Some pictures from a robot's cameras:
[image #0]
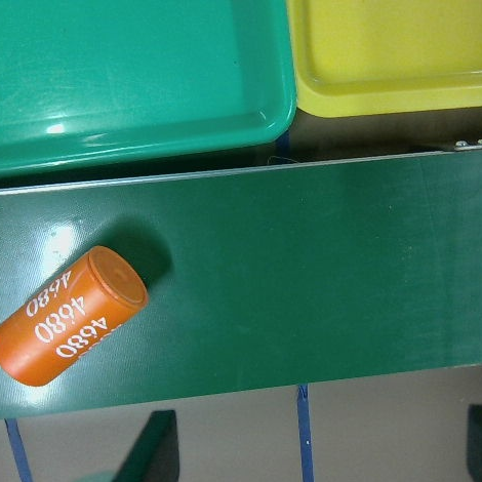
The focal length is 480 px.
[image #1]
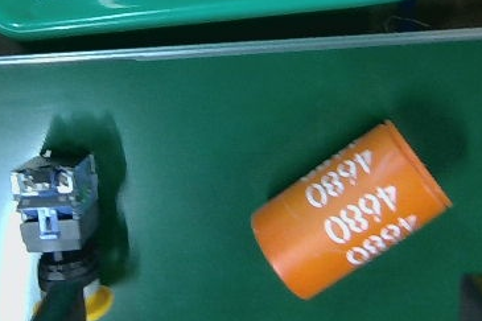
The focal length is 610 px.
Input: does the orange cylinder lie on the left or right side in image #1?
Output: right
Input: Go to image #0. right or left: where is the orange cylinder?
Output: left
